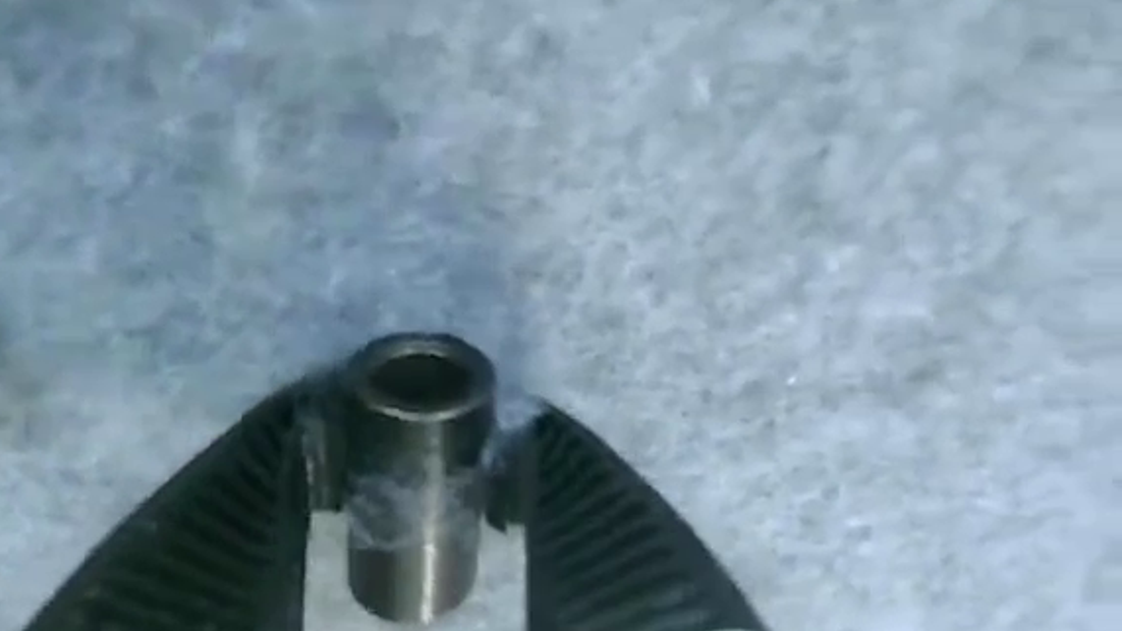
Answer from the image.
<question>What would you say the width of the dark metal sleeve is in cm? Tell me briefly.</question>
<answer>The dark metal sleeve has a width of 1.7 cm.</answer>
<question>If I'm looking through this camera, how far away is the dark metal sleeve in cm? Tell me briefly.</question>
<answer>The dark metal sleeve sits 10.9 cm from the camera.</answer>
<question>Along its longest axis, how long is the dark metal sleeve in cm? Tell me briefly.</question>
<answer>At its longest, the dark metal sleeve measures roughly 3.7 cm.</answer>
